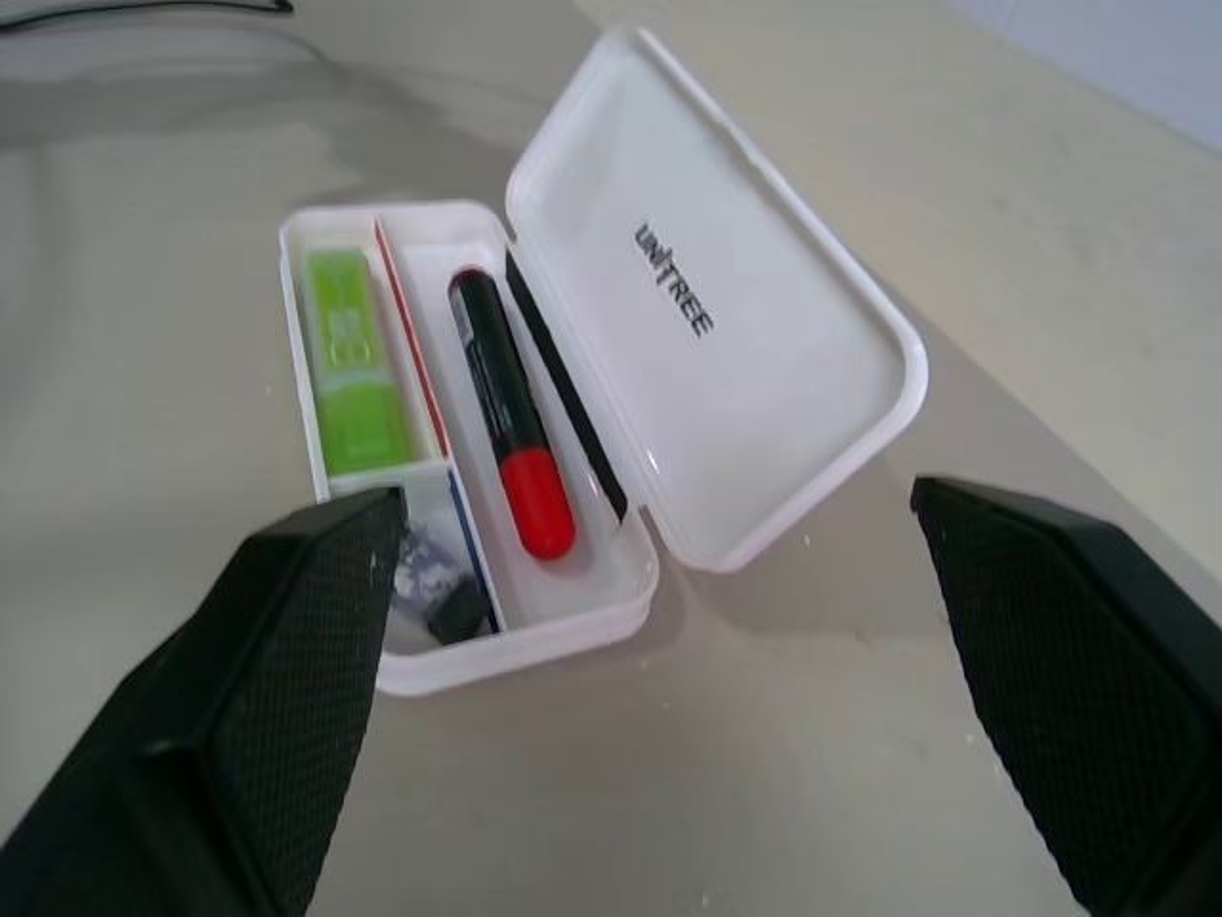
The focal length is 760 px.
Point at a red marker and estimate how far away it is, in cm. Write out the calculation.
Position in the image: (512, 426)
Opposite edges: (485, 422), (534, 407)
Apparent span = sqrt((534 - 485)^2 + (422 - 407)^2) = 51 px
Physical span ≈ 1.7 cm
Distance from the camera = focal length * physical span / apparent span = 760 * 1.7 / 51 = 25.3 cm
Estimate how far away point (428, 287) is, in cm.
31.0
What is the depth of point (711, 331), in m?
0.215
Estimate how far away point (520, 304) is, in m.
0.297
